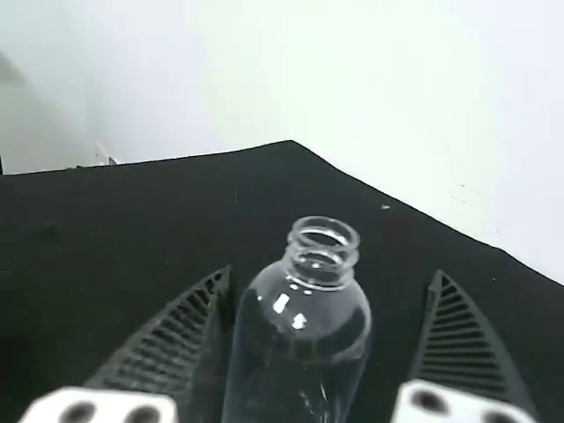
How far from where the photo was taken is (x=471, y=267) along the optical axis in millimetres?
348

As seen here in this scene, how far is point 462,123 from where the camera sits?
1.282 ft

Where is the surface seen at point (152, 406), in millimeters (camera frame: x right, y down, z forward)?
(-23, 38, 75)

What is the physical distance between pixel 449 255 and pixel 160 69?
67.1cm

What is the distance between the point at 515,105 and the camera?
0.35 metres

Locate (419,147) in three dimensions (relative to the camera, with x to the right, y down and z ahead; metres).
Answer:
(0.153, -0.062, 0.429)

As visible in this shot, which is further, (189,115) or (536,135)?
(189,115)

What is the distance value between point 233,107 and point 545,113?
0.45 metres

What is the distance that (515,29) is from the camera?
337mm

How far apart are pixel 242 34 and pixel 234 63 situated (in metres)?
0.05

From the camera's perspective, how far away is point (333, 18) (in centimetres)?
46.6

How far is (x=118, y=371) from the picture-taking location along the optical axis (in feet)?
0.28

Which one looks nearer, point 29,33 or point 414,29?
point 414,29

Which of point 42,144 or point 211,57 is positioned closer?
point 211,57

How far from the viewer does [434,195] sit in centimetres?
42.7

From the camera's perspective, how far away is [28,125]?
1.45 metres

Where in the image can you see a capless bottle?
[300, 327]

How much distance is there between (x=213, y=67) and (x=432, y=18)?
1.265ft
